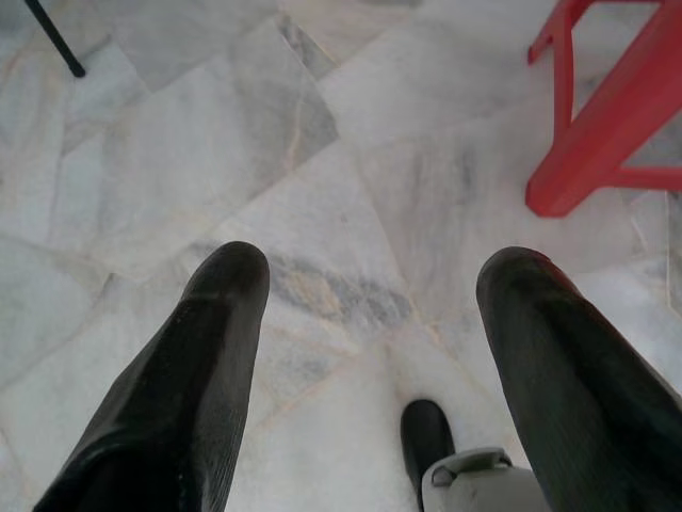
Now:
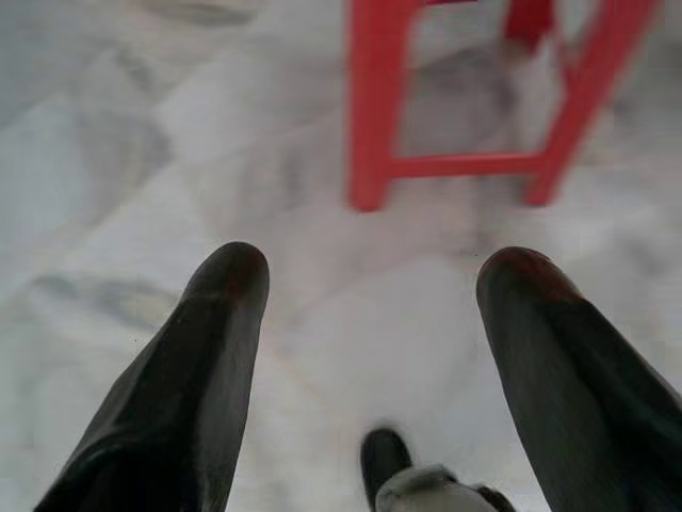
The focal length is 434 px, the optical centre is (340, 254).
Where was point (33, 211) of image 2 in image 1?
[186, 177]
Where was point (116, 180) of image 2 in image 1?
[275, 154]
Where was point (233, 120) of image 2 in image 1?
[404, 104]
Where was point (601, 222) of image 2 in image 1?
out of view
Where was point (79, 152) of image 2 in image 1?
[237, 121]
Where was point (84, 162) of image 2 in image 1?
[242, 132]
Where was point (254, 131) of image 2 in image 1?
[425, 119]
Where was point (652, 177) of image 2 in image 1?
out of view
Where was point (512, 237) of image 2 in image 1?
out of view
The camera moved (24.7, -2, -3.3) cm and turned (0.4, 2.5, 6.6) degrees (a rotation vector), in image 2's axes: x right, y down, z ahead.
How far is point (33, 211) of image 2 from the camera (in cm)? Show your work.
Match in image 1: (186, 177)
Lens distortion: small
With the camera's turn undone = (186, 177) rotated by (-0.4, -2.5, -6.6) degrees = (157, 198)
Parallax in x = 157 - 33 = 124 px
Pixels from centre = 157 - 340 = -183 px
Depth = (focal length * move right - pixels from centre * move ahead) / parallax = (434 * 24.7 - (-183) * (-3.3)) / 124 = (10719.8 - 603.9) / 124 = 10115.9 / 124 = 81.6 cm
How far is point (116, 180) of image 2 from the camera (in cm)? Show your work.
Match in image 1: (275, 154)
Lens distortion: small
With the camera's turn undone = (275, 154) rotated by (-0.4, -2.5, -6.6) degrees = (245, 166)
Parallax in x = 245 - 116 = 129 px
Pixels from centre = 245 - 340 = -95 px
Depth = (focal length * move right - pixels from centre * move ahead) / parallax = (434 * 24.7 - (-95) * (-3.3)) / 129 = (10719.8 - 313.5) / 129 = 10406.3 / 129 = 80.7 cm
